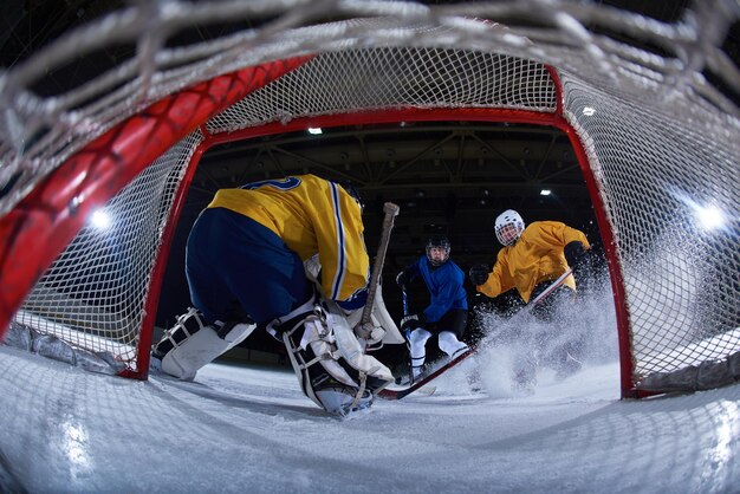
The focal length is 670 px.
Distance, the goalie in yellow jersey @ (x=284, y=288) to the hockey stick @ (x=380, y=260) in metres? Just the number. 0.73
Find the depth of the goalie in yellow jersey @ (x=284, y=288). Answer in metres. Just the number. 3.17
How far back from the lens is the yellow goalie jersey @ (x=311, y=227) in metres? Just the number. 3.34
